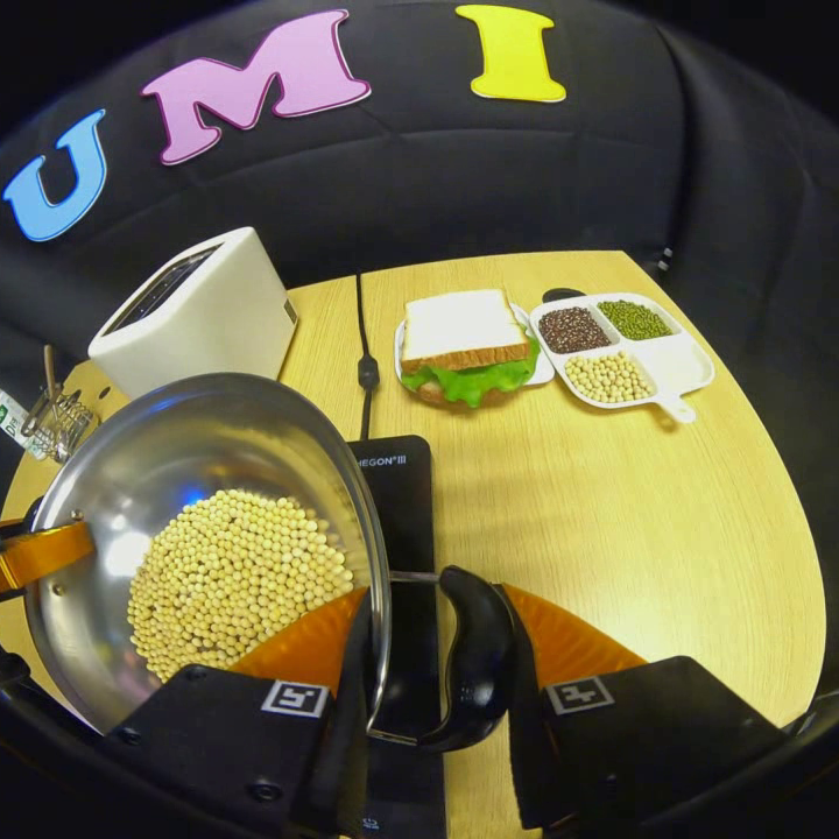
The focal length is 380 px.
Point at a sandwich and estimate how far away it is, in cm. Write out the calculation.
Location: (469, 353)
Edges: (401, 348), (537, 348)
Size in pixels = 537 - 401 = 136 px
Real size ~ 10.7 cm
Depth = focal length * real size / size in pixels = 380 * 10.7 / 136 = 29.9 cm
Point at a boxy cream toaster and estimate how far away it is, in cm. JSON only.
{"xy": [204, 322], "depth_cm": 25.1}
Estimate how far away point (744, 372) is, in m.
0.567
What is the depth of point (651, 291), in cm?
35.8
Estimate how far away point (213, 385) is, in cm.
18.3
